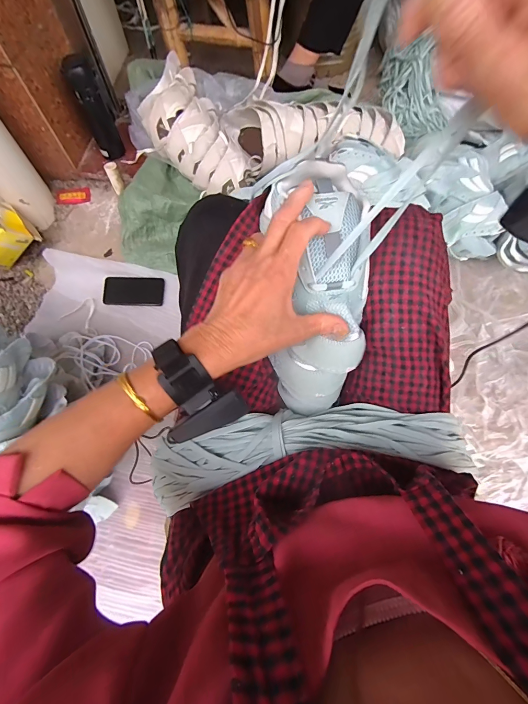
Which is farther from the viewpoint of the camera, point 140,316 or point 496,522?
point 140,316

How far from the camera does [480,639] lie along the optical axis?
6.11 inches

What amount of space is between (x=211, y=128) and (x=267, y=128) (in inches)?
5.24

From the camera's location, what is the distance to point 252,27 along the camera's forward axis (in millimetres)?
806

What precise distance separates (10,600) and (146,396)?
0.13 metres

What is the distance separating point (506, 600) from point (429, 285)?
27.4cm

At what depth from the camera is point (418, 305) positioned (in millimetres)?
338

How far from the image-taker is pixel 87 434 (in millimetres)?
229

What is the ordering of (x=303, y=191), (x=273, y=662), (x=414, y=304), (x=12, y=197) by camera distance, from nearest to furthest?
(x=273, y=662) → (x=303, y=191) → (x=414, y=304) → (x=12, y=197)

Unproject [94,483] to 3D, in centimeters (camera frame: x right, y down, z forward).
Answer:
(-12.7, 9.8, 23.8)

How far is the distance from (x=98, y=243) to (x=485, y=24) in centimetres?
90.2

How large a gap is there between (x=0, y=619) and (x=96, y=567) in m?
0.66

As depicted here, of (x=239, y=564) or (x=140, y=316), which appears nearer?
(x=239, y=564)

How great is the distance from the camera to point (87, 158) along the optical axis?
87.1 cm

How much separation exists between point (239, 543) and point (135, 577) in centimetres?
60.0

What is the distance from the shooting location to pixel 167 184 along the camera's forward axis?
2.641 ft

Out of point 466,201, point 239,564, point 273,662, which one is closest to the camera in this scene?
point 273,662

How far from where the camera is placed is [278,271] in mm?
268

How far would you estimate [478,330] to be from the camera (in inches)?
29.68

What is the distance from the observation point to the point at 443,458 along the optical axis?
0.33 m

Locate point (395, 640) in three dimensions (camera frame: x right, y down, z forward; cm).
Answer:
(7.1, 15.5, 17.1)

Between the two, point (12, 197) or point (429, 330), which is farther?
point (12, 197)

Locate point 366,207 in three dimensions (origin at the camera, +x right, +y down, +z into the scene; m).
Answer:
(0.231, -0.325, 0.715)
